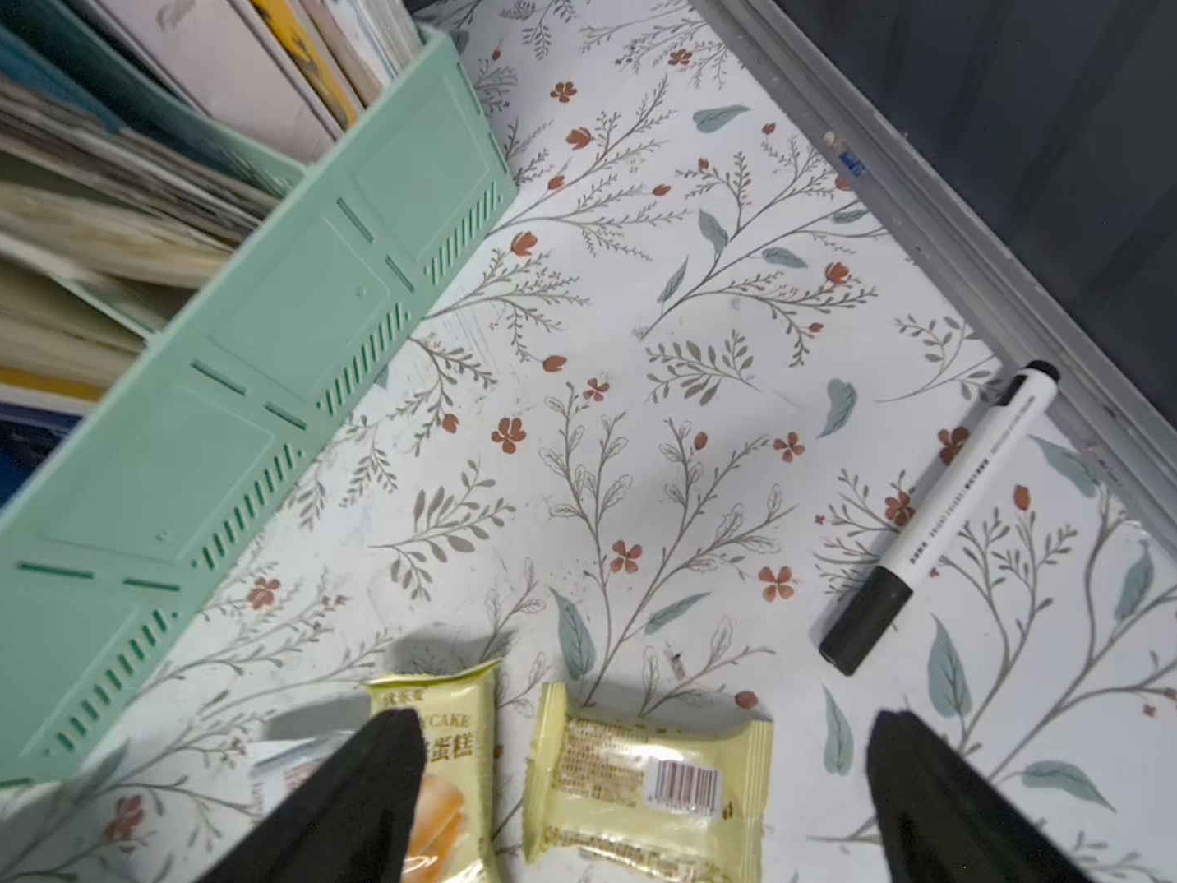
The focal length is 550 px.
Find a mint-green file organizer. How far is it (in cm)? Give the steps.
Pixel: (228, 419)
Edges: (120, 379), (273, 513)
Apparent size = sqrt((273 - 120)**2 + (513 - 379)**2) = 203 px
True size ~ 8.8 cm
Depth = focal length * true size / apparent size = 550 * 8.8 / 203 = 23.8 cm
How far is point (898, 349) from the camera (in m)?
0.25
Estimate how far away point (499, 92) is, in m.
0.36
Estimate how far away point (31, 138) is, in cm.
17.9
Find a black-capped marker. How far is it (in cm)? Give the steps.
Pixel: (943, 522)
Edges: (832, 665), (1050, 364)
Apparent size = sqrt((1050 - 832)**2 + (665 - 364)**2) = 372 px
True size ~ 14.7 cm
Depth = focal length * true size / apparent size = 550 * 14.7 / 372 = 21.7 cm
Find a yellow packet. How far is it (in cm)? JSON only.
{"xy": [648, 781], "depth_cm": 20.5}
